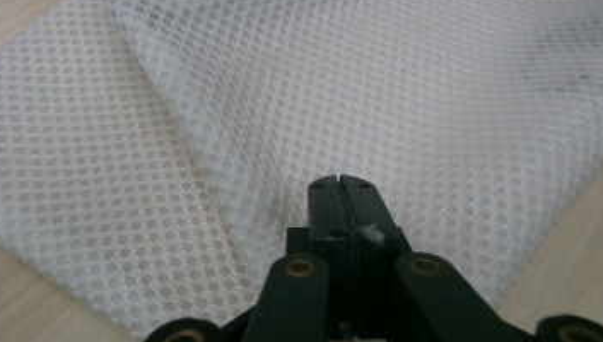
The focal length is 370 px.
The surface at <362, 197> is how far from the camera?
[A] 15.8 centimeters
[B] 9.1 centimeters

[B]

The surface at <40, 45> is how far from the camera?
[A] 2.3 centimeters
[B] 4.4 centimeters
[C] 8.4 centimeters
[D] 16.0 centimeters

[D]

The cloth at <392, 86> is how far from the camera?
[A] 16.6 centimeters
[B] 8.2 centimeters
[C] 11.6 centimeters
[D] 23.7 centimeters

[A]

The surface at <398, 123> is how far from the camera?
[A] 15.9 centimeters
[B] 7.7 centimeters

[A]

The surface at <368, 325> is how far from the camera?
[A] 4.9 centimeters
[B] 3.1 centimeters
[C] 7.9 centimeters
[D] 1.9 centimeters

[C]

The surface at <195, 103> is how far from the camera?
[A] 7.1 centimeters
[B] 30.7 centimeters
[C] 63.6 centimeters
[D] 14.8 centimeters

[D]

